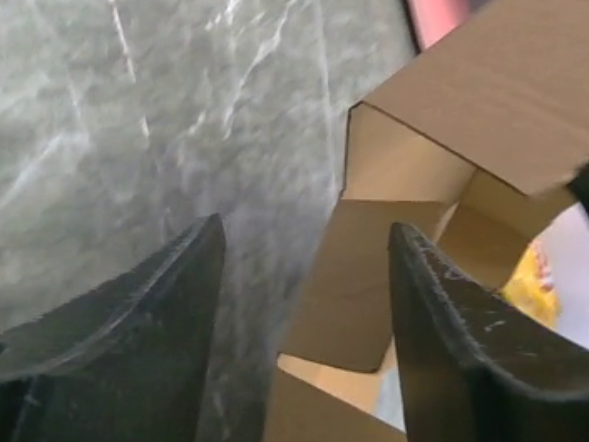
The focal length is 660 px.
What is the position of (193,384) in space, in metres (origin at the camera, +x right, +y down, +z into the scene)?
(-0.018, 0.030, 0.125)

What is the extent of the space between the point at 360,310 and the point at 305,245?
21.7 centimetres

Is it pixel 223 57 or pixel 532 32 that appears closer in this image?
pixel 532 32

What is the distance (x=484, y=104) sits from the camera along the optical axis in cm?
12.6

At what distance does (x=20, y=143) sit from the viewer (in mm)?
232

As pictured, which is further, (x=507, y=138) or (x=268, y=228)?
(x=268, y=228)

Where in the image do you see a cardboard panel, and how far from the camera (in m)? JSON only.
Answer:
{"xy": [348, 421], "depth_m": 0.164}

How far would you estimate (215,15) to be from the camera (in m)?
0.348

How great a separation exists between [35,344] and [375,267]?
107 millimetres

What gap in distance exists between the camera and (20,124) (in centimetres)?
23.3

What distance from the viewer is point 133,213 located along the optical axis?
0.895ft

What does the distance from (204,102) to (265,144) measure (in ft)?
0.173

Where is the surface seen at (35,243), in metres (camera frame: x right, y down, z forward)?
(-0.089, 0.007, 0.232)

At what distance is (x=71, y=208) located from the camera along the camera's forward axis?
24.7cm

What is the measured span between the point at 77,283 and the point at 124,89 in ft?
0.283

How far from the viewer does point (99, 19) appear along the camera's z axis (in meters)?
0.274

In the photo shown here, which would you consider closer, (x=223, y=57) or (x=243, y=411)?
(x=243, y=411)

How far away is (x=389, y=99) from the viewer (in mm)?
139
